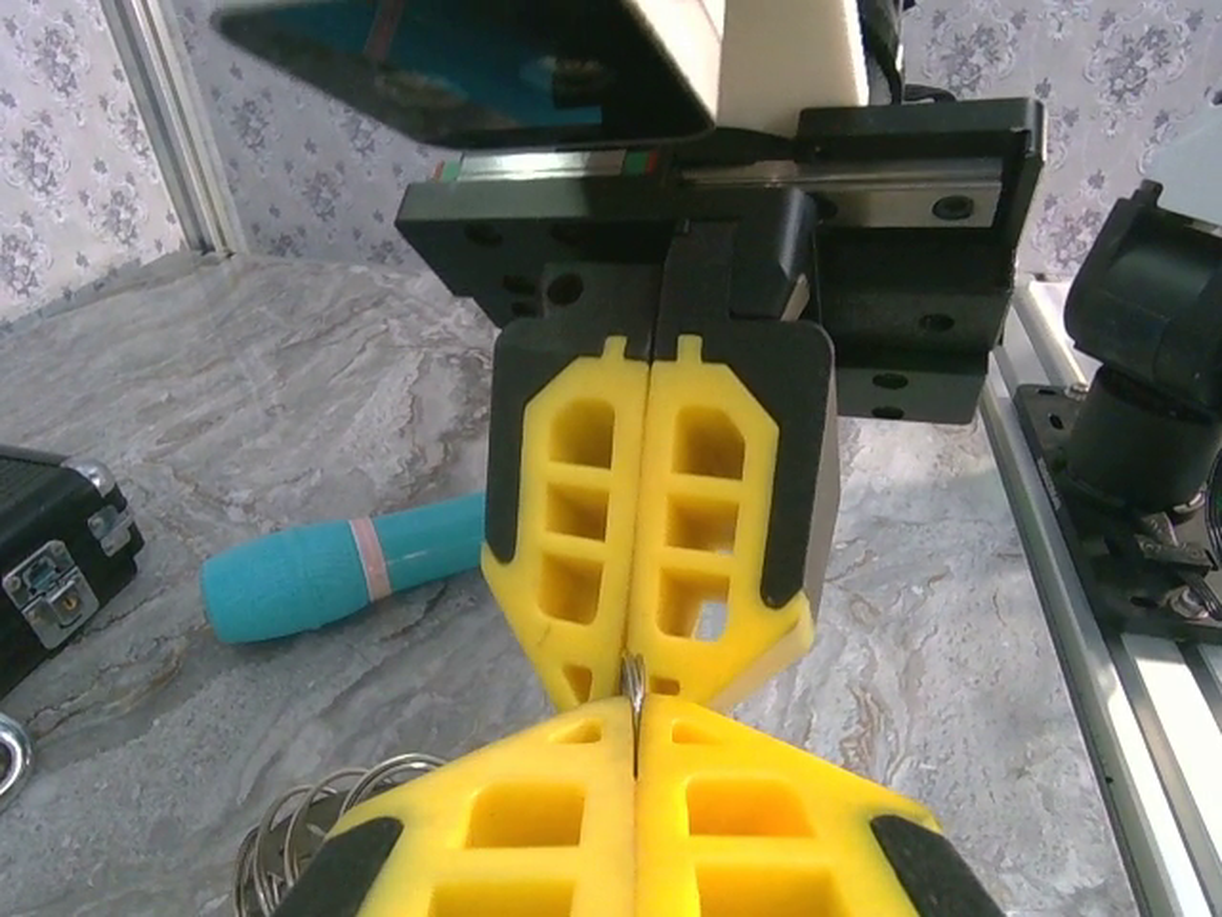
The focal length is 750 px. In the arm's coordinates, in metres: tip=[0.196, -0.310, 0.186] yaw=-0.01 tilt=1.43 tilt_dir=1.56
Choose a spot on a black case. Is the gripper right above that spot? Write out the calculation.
Black case: at (69, 535)
Going straight down, the gripper lands: below the image
Offset right in the image ≈ -0.236 m
Offset up in the image ≈ 0.179 m
Image right, in the arm's axes = (cos(yaw), sin(yaw)) = (cos(-0.01), sin(-0.01)) = (1.000, -0.010)
Image up, in the arm's axes = (-sin(yaw), cos(yaw)) = (0.010, 1.000)
Move = offset right × image right + offset up × image up = -0.236 × (1.000, -0.010) + 0.179 × (0.010, 1.000) = (-0.234, 0.181) m
Target = tip + move = (0.196, -0.310) + (-0.234, 0.181) = (-0.038, -0.129) m
Length of the move = √((-0.234)² + 0.181²) = 0.296 m
Lined up (within 0.02 m)? 0.296 ≥ 0.02, so no
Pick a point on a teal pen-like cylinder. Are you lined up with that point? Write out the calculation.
Teal pen-like cylinder: at (302, 577)
Going straight down, the gripper lands: below the image
Offset right in the image ≈ -0.136 m
Offset up in the image ≈ 0.167 m
Image right, in the arm's axes = (cos(yaw), sin(yaw)) = (cos(-0.01), sin(-0.01)) = (1.000, -0.010)
Image up, in the arm's axes = (-sin(yaw), cos(yaw)) = (0.010, 1.000)
Move = offset right × image right + offset up × image up = -0.136 × (1.000, -0.010) + 0.167 × (0.010, 1.000) = (-0.134, 0.168) m
Target = tip + move = (0.196, -0.310) + (-0.134, 0.168) = (0.062, -0.142) m
Length of the move = √((-0.134)² + 0.168²) = 0.215 m
Lined up (within 0.02 m)? 0.215 ≥ 0.02, so no
